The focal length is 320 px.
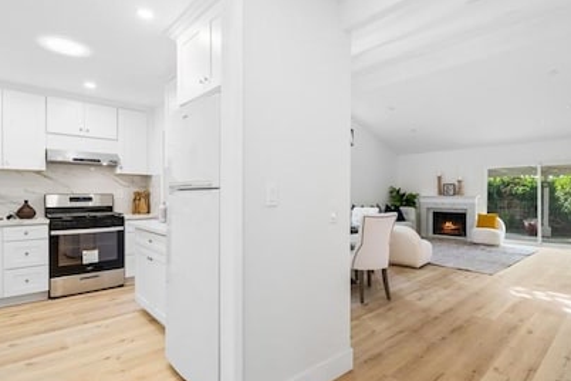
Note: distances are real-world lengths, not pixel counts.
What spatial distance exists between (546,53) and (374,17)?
410cm

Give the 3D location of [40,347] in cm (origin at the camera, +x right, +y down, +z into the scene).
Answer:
(-187, 122, 261)

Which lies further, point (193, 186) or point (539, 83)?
point (539, 83)

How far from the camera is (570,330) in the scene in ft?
8.45

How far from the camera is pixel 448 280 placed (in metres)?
4.19

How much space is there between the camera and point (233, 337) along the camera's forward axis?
1595 millimetres

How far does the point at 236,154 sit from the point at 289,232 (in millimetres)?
537

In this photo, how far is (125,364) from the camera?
233 cm

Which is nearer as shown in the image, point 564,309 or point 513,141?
point 564,309

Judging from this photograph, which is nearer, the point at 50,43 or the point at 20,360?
the point at 20,360

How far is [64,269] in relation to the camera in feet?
12.5

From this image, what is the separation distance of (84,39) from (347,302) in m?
3.04

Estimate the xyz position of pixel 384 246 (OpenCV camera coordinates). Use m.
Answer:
(1.14, 0.64, 3.58)

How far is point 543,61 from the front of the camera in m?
4.60

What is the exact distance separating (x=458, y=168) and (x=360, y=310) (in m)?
6.68

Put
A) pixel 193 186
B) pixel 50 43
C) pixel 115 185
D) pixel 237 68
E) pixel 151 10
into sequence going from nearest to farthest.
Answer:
pixel 237 68 → pixel 193 186 → pixel 151 10 → pixel 50 43 → pixel 115 185

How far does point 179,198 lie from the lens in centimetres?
211

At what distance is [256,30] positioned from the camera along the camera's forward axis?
171 centimetres

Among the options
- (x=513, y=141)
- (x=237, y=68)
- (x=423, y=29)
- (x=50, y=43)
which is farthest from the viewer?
(x=513, y=141)

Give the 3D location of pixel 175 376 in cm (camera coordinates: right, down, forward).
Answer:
(-71, 122, 217)

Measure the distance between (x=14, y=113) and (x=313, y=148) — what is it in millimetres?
3894

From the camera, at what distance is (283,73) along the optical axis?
181 centimetres

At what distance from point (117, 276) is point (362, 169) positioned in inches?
247
